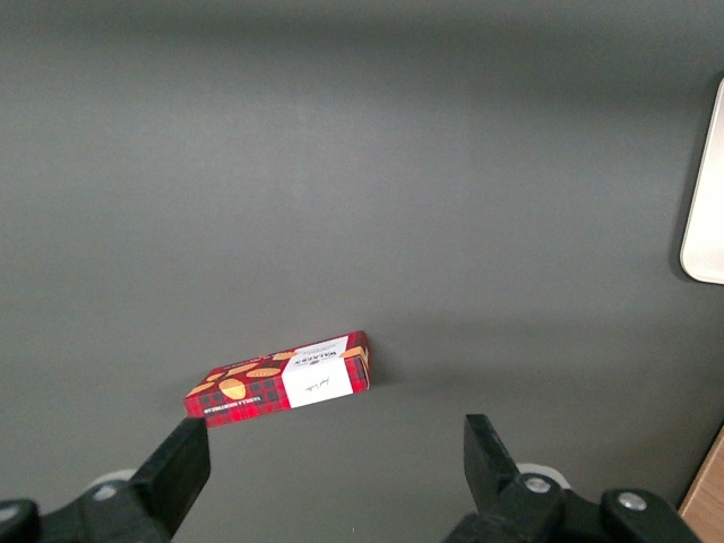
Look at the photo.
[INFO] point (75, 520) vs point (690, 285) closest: Point (75, 520).
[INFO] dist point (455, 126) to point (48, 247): 53 cm.
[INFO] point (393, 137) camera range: 52 cm.
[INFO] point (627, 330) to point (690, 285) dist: 9 cm.
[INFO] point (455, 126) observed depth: 51 cm.
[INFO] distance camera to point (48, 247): 55 cm.
